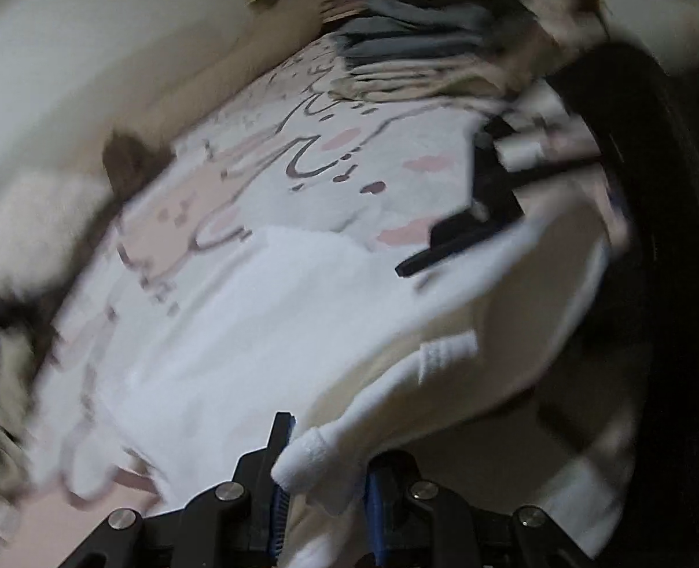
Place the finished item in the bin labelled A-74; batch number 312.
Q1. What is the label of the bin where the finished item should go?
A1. A-74

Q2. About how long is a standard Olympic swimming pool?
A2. A standard Olympic swimming pool is 50 metres long.

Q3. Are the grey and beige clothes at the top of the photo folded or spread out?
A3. They are folded in a pile.

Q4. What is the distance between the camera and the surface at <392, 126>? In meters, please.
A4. About 0.372m from the camera.

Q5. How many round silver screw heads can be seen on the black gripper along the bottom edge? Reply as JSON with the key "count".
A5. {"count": 4}

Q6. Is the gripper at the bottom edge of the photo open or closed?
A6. Closed on some cloth

